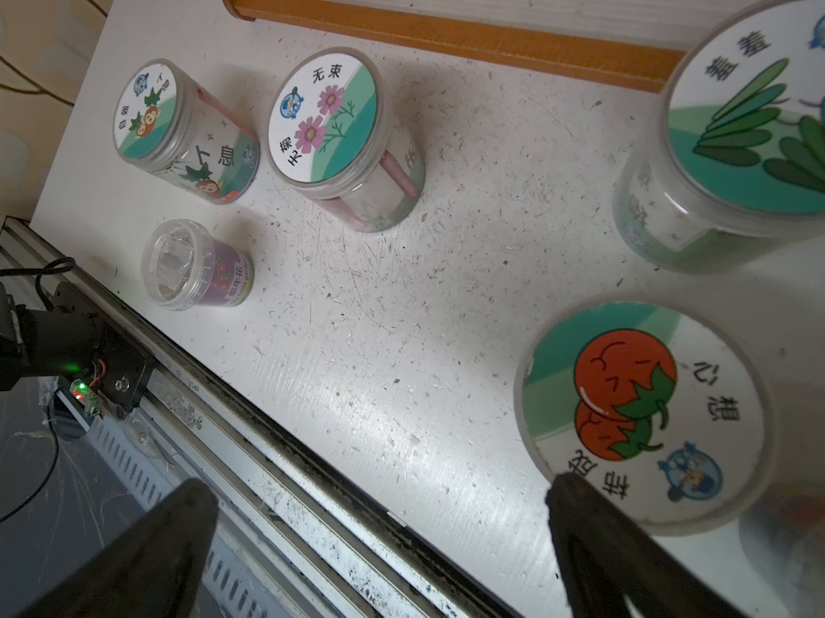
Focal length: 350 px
Q: fingertips to the container seen at x=343, y=149, forward component along the tool axis only (inches)? Digits only.
A: 5.9
Q: What translation, sideways and vertical only, points the jaws at the container seen at x=343, y=149 (inches)? Digits only. Positive means right and down.
A: (-0.8, -2.9)
